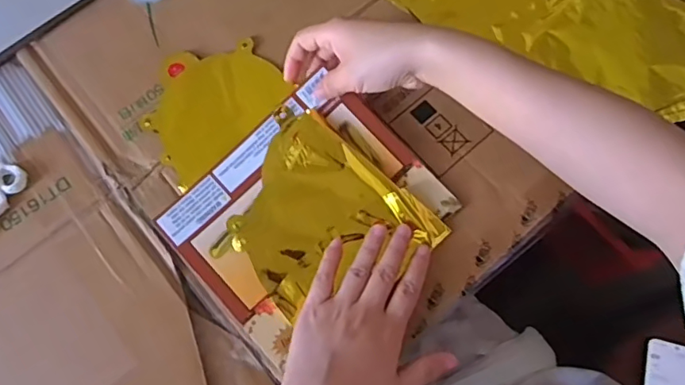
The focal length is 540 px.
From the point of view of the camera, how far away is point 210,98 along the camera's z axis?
47.4 cm

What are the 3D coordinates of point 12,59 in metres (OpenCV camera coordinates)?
(-0.308, -0.123, 0.496)

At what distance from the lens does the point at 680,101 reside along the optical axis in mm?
481

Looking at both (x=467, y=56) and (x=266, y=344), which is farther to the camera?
(x=266, y=344)

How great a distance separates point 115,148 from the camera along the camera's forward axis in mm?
463

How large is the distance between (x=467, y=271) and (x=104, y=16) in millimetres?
407

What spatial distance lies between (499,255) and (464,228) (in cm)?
3.5

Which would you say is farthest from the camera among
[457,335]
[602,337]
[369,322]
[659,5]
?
[602,337]

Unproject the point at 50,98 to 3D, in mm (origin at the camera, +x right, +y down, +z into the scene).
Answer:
(-264, -85, 482)

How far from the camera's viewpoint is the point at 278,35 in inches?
19.38

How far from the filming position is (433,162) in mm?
458

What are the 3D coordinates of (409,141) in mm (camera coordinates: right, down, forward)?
(57, -44, 465)

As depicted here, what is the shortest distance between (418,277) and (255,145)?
17.0 centimetres

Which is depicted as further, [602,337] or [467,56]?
[602,337]

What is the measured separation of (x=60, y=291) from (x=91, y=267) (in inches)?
1.16

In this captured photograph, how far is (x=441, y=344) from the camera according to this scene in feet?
1.90

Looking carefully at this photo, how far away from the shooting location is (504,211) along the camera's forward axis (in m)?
0.45

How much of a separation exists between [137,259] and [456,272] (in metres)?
0.26

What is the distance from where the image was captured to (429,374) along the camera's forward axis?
399mm

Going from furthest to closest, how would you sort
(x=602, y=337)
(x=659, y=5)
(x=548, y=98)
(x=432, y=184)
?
1. (x=602, y=337)
2. (x=659, y=5)
3. (x=432, y=184)
4. (x=548, y=98)

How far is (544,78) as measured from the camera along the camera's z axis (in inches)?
14.06

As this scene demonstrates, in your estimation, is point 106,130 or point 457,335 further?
point 457,335

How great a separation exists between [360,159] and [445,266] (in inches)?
4.34
